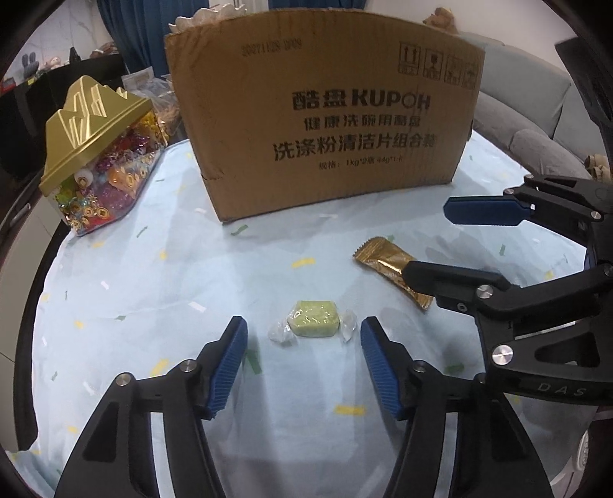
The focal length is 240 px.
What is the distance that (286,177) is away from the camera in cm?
16.3

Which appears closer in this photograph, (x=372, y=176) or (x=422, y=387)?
(x=422, y=387)

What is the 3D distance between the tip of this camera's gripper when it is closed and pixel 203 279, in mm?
76

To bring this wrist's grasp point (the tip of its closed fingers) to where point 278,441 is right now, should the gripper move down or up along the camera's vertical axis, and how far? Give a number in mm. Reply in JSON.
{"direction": "down", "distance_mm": 55}

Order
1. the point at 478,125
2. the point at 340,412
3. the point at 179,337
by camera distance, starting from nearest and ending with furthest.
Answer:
the point at 340,412, the point at 179,337, the point at 478,125

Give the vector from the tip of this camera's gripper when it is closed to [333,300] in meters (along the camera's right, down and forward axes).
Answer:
(0.018, -0.011, 0.007)

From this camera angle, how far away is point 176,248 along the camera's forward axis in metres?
0.173

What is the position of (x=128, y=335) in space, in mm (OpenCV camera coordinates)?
(-124, 53, 127)

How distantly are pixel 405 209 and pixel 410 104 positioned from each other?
0.087m

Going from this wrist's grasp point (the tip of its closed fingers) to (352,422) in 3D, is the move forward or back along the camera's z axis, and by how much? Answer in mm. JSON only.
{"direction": "back", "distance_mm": 36}

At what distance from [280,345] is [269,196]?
0.357ft

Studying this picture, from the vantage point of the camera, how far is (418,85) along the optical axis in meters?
0.116

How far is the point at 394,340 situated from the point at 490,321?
64 millimetres

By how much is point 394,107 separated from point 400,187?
8.0 centimetres

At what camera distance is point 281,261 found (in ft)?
0.518

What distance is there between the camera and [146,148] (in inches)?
10.10

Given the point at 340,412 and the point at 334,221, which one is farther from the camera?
the point at 334,221

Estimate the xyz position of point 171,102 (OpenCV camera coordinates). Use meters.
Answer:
(-0.343, -0.408, 0.434)

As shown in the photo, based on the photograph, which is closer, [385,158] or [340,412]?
[340,412]

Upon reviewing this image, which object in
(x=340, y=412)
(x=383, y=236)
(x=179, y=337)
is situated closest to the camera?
(x=340, y=412)

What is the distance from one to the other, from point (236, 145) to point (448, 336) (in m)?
0.176

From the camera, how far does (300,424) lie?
0.314ft

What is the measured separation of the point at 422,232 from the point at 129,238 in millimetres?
267

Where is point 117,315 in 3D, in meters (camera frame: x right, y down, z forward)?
(-0.144, 0.043, 0.136)

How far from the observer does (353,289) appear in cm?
14.1

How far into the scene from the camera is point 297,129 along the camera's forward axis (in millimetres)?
134

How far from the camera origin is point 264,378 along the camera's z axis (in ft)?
0.367
